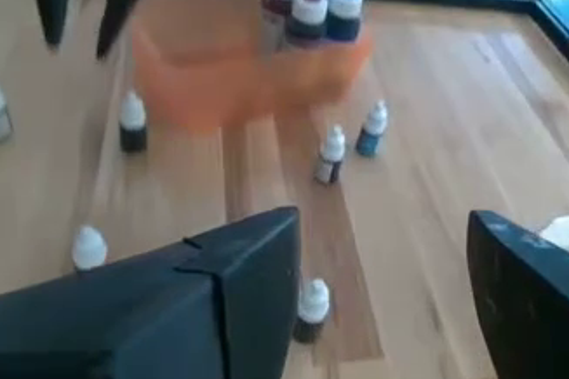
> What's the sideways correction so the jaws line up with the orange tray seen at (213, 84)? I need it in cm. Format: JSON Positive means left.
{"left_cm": 10.7}
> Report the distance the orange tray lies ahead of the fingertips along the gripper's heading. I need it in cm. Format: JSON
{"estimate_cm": 32.0}
